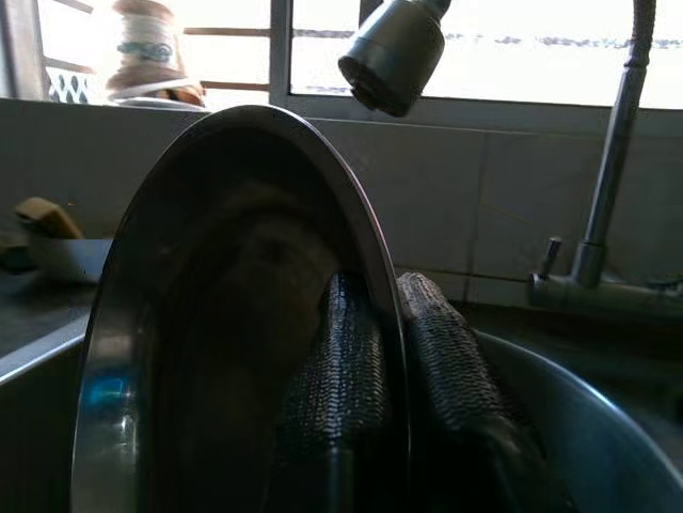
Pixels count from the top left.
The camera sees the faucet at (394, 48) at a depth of 0.218 metres.
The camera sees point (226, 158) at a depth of 0.158 metres.
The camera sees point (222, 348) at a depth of 0.182 metres.
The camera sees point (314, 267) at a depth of 0.145 metres.
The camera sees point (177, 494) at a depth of 0.178 metres.
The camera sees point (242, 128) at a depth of 0.136 metres.
